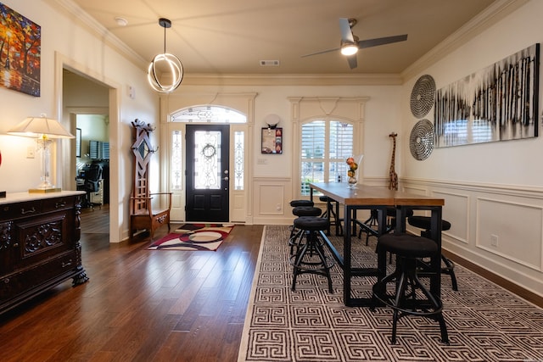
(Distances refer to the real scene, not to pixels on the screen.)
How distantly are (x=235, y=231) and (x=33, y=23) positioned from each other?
376 centimetres

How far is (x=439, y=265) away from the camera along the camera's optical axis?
201 cm

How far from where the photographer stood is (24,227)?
203 centimetres

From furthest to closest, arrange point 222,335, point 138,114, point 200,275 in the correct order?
point 138,114 > point 200,275 > point 222,335

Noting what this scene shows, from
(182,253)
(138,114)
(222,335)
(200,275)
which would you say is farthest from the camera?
(138,114)

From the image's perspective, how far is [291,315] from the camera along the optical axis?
203 cm

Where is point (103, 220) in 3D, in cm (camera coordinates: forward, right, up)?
(553, -362, -86)

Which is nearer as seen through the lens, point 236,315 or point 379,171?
point 236,315

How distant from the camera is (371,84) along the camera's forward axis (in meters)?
5.22

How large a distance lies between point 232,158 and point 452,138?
12.5ft

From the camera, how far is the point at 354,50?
9.64ft

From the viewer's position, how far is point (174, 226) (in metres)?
5.05

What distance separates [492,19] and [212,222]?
527cm

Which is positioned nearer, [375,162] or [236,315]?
[236,315]

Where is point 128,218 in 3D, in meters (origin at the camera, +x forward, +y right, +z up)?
(4.20, -2.34, -0.61)

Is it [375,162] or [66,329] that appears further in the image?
[375,162]

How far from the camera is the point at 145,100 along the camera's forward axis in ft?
15.7

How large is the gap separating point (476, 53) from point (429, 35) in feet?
2.30

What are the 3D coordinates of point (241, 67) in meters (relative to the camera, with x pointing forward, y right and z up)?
(4.87, -0.57, 2.16)

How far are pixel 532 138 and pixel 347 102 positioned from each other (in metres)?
3.14

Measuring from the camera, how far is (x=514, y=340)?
1750mm

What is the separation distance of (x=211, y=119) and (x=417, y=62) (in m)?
3.99

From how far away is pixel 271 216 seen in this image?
5.36m
